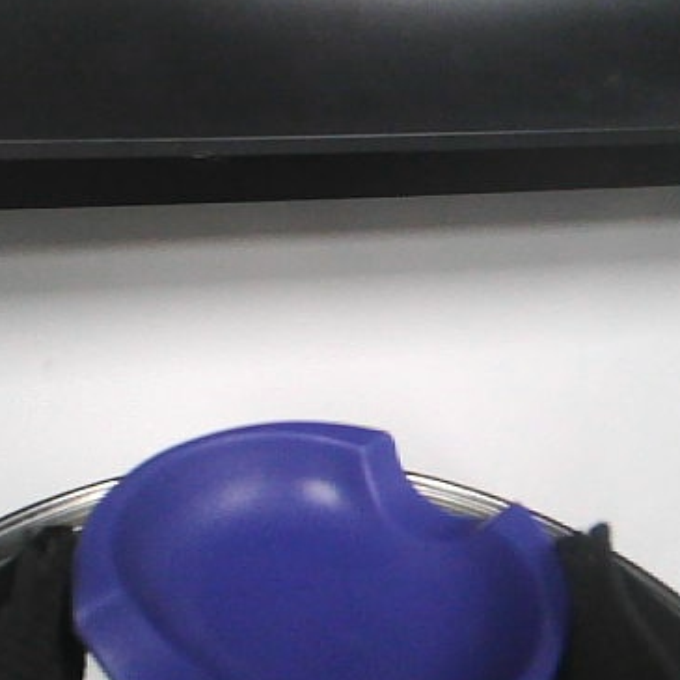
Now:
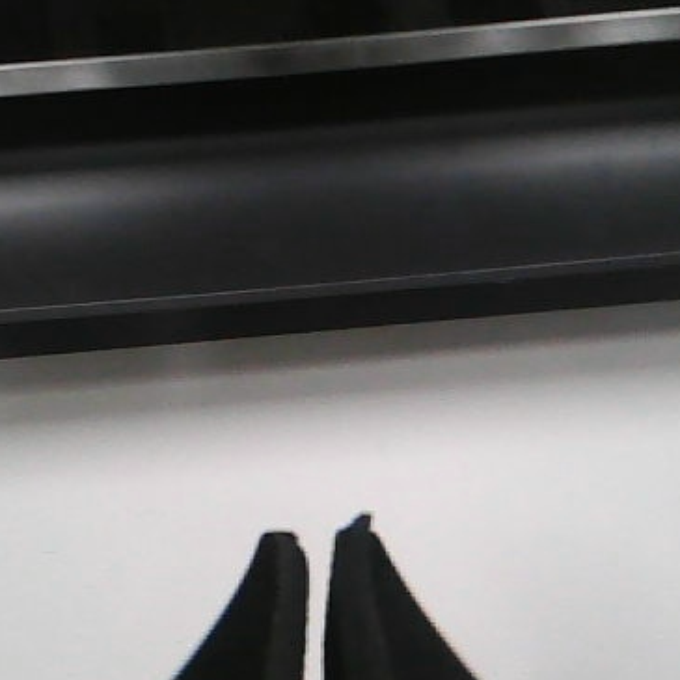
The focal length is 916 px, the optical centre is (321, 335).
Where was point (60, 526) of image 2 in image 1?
out of view
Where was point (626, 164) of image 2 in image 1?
[385, 10]
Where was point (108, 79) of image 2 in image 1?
out of view
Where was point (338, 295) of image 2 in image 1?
out of view
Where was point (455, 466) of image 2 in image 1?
[157, 393]
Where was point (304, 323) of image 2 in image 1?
out of view
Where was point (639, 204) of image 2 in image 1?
[398, 66]
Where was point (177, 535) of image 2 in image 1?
out of view
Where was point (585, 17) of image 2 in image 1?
out of view
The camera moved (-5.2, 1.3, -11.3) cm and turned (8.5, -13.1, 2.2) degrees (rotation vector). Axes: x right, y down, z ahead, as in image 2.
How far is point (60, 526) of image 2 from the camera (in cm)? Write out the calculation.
Match in image 1: out of view, so can't triangulate
Estimated depth ≈ 50.4 cm
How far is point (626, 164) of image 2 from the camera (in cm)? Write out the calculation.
Match in image 1: (385, 10)
Lens distortion: small
Corrected for the turn = (385, 10) rotated by (-8.5, 13.1, -2.2) degrees = (586, 141)
Parallax in x = 586 − 626 = -40 px
Pixels from centre = 586 − 321 = 265 px
Depth = (focal length × move right − pixels from centre × move ahead) / parallax = (916 × (-5.2) − 265 × (-11.3)) / (-40) = (-4763.2 − (-2994.5)) / (-40) = -1768.7 / (-40) = 44.2 cm
